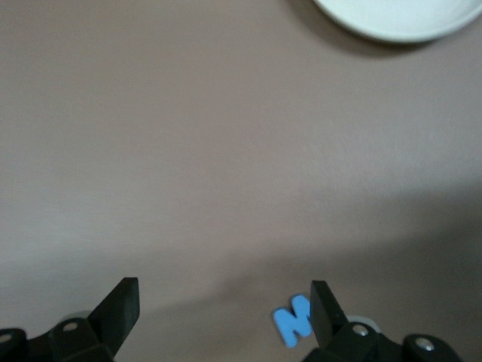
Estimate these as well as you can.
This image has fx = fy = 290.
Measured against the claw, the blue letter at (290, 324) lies right.
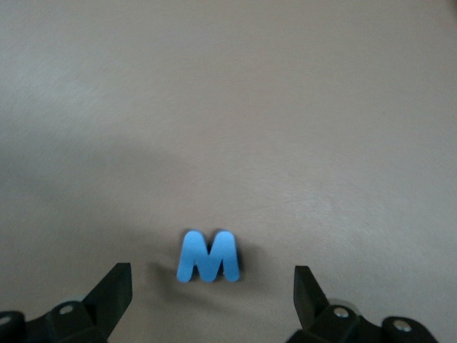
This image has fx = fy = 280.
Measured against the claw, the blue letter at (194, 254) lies left.
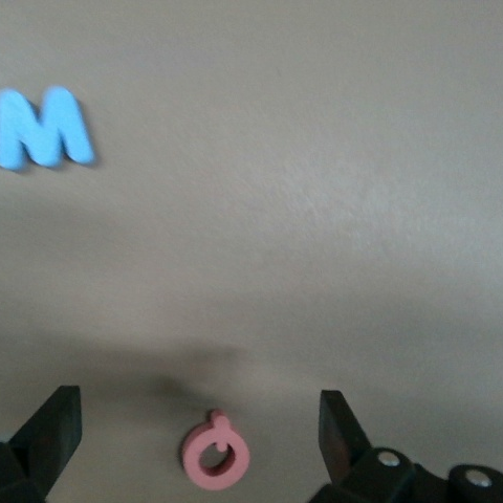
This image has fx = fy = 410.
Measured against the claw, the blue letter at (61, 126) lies left.
